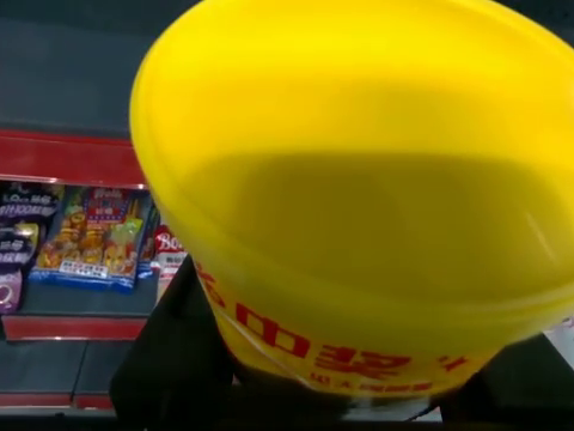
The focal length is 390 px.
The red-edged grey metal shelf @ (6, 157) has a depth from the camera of 12 in.
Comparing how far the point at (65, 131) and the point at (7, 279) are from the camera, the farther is the point at (7, 279).
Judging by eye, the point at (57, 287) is 25 in from the camera.
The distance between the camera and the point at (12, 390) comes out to 36 in.
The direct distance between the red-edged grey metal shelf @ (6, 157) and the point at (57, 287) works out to 16 in.
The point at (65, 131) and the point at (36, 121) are 1 in apart.
